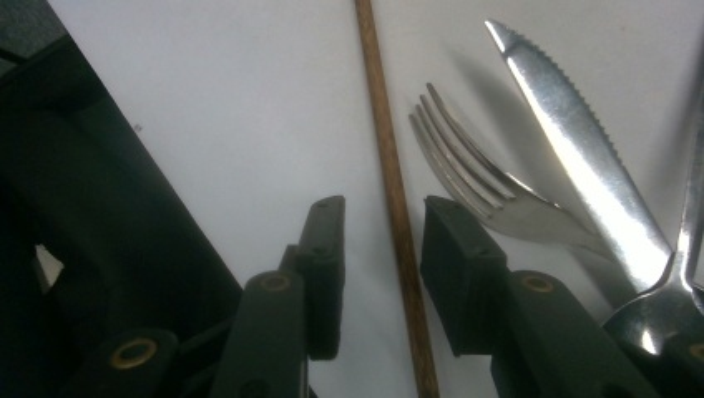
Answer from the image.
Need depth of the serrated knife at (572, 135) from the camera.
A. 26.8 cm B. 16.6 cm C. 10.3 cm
C
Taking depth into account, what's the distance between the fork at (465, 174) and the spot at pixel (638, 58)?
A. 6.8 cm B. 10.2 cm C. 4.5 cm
A
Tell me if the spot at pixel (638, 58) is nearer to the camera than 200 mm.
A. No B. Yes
B
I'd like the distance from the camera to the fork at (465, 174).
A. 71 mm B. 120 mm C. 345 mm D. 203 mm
B
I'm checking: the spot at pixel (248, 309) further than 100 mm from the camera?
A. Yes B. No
B
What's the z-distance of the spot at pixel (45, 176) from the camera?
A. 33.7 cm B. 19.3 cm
B
